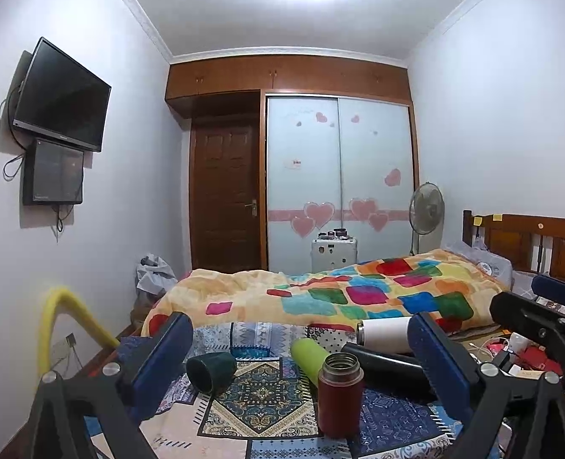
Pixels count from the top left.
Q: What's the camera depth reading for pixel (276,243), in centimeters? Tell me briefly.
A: Roughly 239 cm from the viewpoint.
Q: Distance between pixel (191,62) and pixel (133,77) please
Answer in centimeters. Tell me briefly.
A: Roughly 88 cm in a straight line.
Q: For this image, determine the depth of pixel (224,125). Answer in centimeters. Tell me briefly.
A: Looks like 290 cm.
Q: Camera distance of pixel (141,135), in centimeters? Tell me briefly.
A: It's 186 cm away.
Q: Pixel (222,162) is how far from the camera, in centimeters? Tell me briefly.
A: About 293 cm.
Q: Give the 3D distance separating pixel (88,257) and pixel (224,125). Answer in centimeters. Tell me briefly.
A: Estimated: 223 cm.
